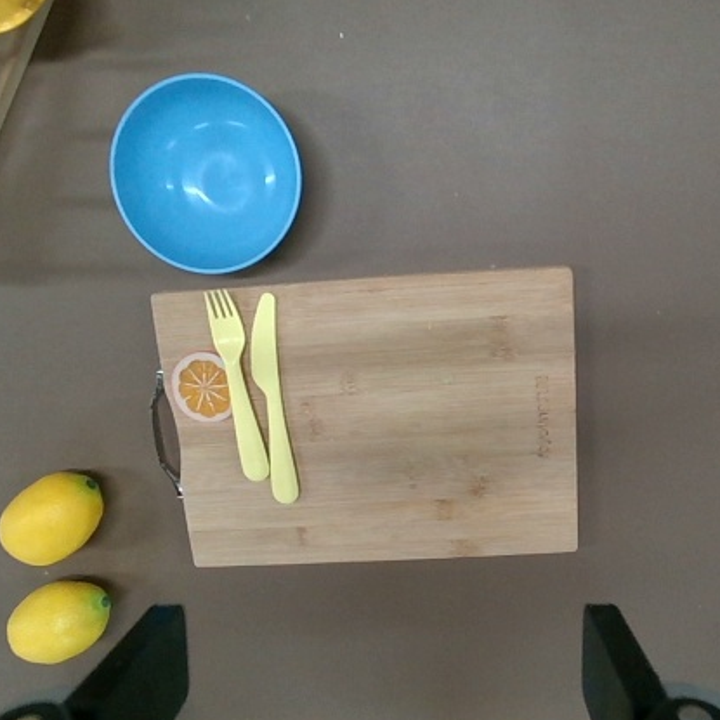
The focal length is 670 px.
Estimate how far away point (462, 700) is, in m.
0.613
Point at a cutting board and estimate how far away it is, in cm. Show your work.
Pixel: (429, 384)
Edge pixels: (176, 427), (575, 409)
Size in the image = √((575 - 176)² + (427 - 409)²) = 399 px
Real size ≈ 32.5 cm
Distance from the camera = focal length × real size / size in the image = 670 × 32.5 / 399 = 54.6 cm
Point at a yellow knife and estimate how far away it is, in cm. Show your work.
Pixel: (262, 340)
Edge pixels: (259, 301), (284, 502)
Size in the image = √((284 - 259)² + (502 - 301)²) = 203 px
Real size ≈ 16.8 cm
Distance from the camera = focal length × real size / size in the image = 670 × 16.8 / 203 = 55.4 cm
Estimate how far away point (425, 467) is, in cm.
55.2
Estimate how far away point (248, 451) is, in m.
0.551
